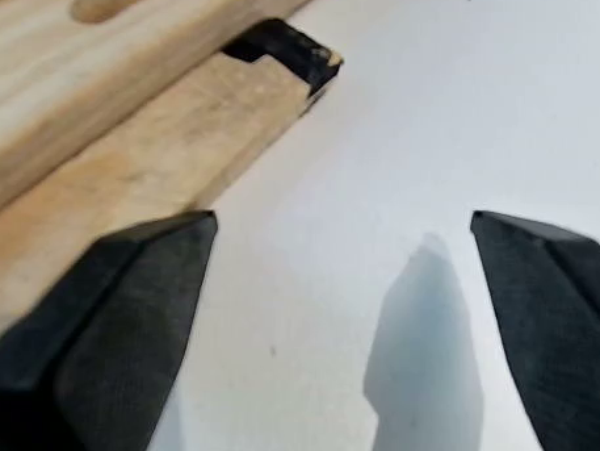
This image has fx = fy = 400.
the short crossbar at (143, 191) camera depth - 109 mm.
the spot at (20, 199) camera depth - 106 mm.
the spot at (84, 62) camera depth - 111 mm.
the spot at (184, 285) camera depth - 85 mm.
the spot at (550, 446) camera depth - 65 mm.
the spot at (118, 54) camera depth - 113 mm.
